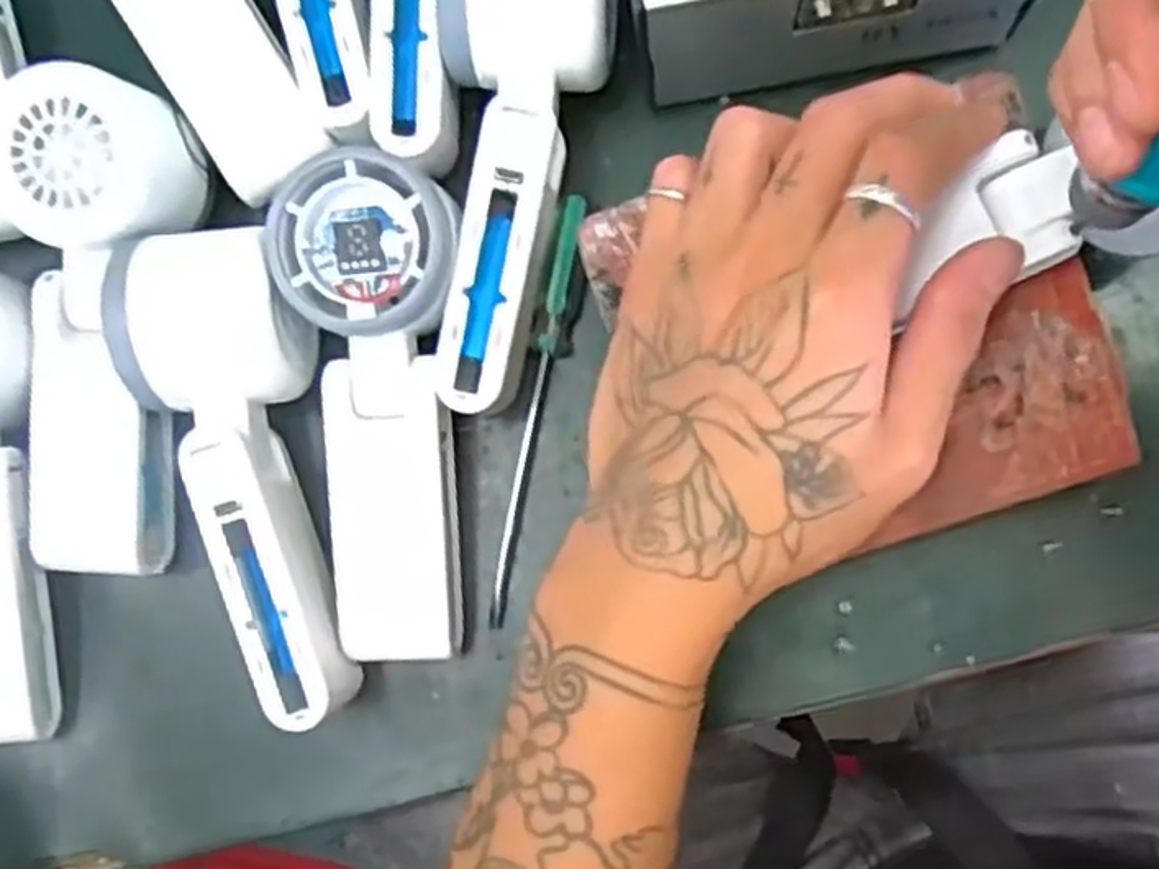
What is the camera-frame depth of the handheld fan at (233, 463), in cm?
36.3
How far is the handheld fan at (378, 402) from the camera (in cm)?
36.1
